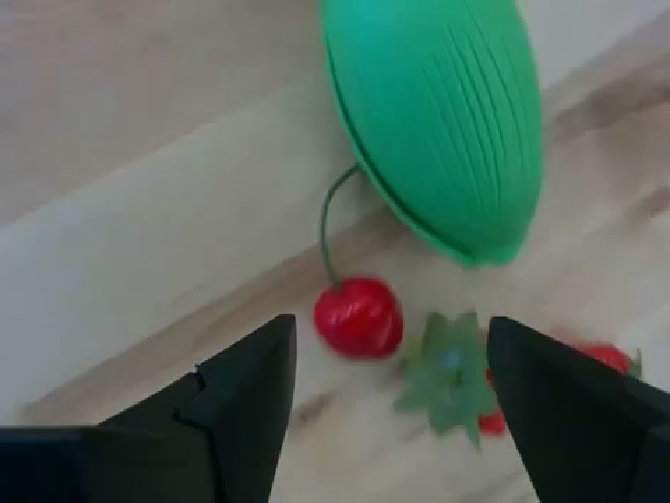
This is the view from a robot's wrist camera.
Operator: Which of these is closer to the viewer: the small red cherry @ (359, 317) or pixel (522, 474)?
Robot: The small red cherry @ (359, 317) is closest.
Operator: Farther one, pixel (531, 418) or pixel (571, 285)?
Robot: pixel (571, 285)
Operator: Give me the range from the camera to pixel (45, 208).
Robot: I'd say 12.2 centimeters.
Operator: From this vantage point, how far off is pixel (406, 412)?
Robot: Roughly 15.7 centimeters.
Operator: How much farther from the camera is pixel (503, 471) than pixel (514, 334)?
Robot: Looks like 8.0 centimeters.
